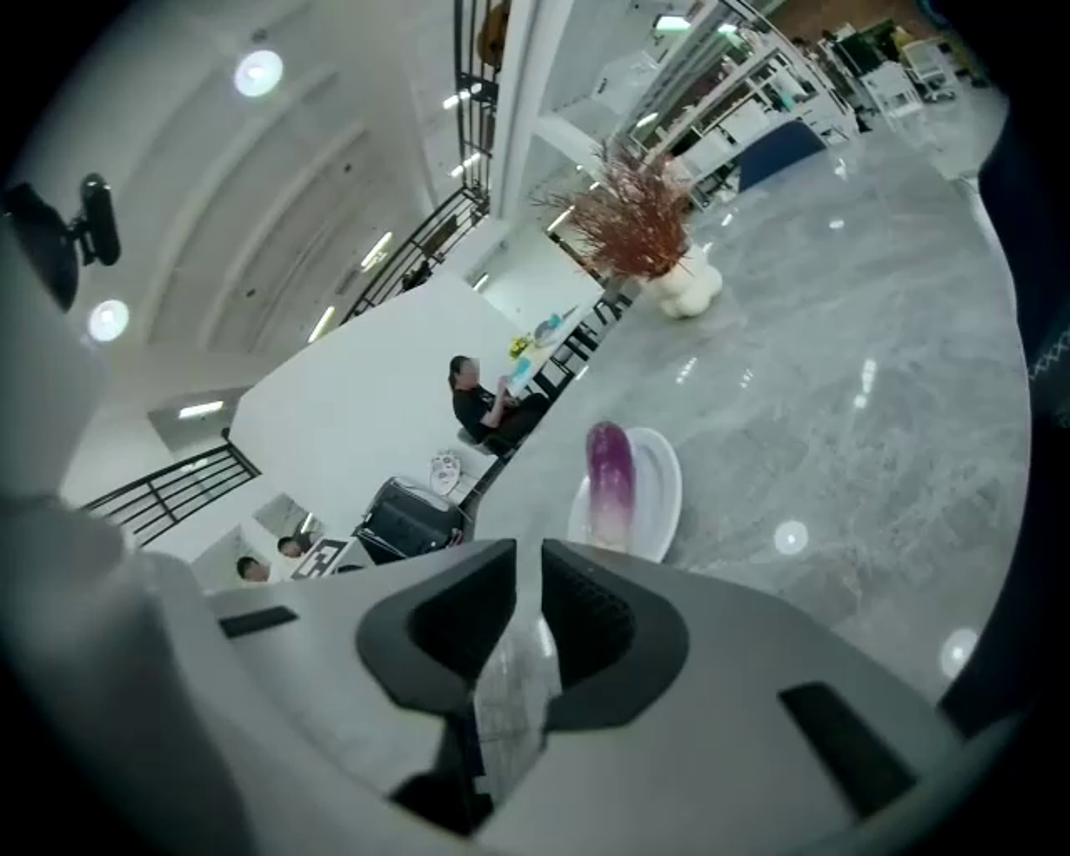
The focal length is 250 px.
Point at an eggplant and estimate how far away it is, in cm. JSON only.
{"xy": [607, 477], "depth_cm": 22.2}
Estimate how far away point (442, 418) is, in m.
3.02
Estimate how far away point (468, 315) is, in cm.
292.7
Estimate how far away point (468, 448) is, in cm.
311.7
